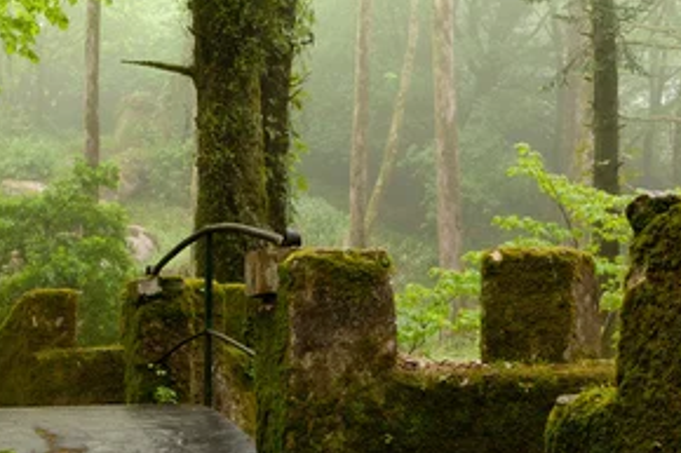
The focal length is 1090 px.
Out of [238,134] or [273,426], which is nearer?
[273,426]

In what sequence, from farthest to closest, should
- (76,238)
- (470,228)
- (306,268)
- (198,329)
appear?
(470,228) → (76,238) → (198,329) → (306,268)

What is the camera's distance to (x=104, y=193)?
112ft

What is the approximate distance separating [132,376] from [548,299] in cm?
380

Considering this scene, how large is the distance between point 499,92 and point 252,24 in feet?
92.6

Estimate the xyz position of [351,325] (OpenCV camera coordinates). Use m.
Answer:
(0.05, 0.53, 5.91)

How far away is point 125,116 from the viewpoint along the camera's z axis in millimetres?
38348

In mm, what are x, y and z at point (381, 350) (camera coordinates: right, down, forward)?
(216, 671, 5955)

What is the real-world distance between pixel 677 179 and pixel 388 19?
10.9 metres

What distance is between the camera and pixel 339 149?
37372mm

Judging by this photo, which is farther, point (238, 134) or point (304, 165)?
point (304, 165)

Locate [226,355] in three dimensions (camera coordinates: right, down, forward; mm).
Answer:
(-922, 1041, 8763)

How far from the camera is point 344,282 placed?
5885 mm

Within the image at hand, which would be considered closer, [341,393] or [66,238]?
[341,393]

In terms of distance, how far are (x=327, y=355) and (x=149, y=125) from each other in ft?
107

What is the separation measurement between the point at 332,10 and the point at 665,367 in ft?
119

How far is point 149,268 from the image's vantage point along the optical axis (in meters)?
8.96

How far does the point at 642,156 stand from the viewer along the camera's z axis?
37717 millimetres

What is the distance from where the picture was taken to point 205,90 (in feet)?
32.7

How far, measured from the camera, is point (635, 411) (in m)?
3.61

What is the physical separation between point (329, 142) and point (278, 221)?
2618cm

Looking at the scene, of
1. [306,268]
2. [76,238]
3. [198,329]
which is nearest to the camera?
[306,268]

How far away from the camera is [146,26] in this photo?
4201 cm
